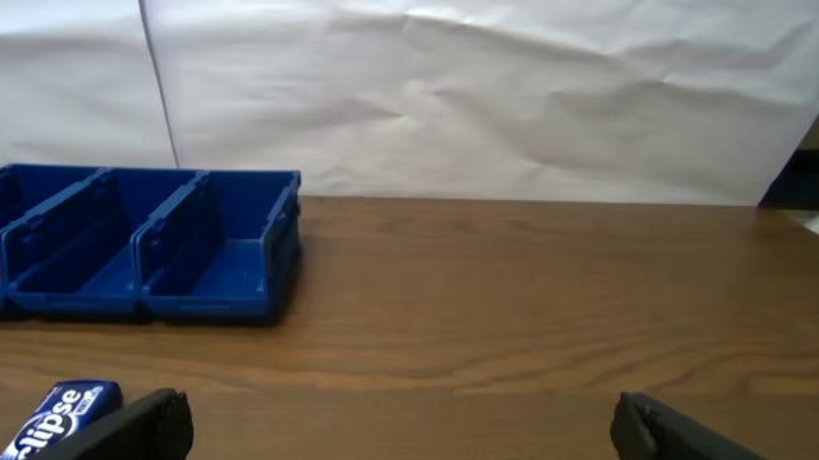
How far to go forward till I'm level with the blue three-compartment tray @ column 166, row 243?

25.2cm.

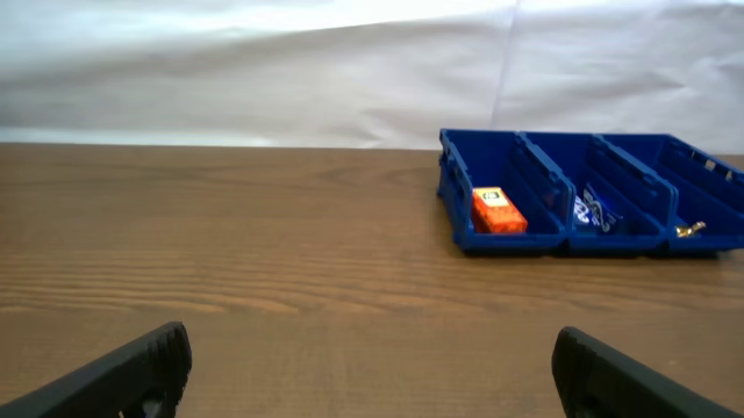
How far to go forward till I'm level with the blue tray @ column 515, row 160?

37.0cm.

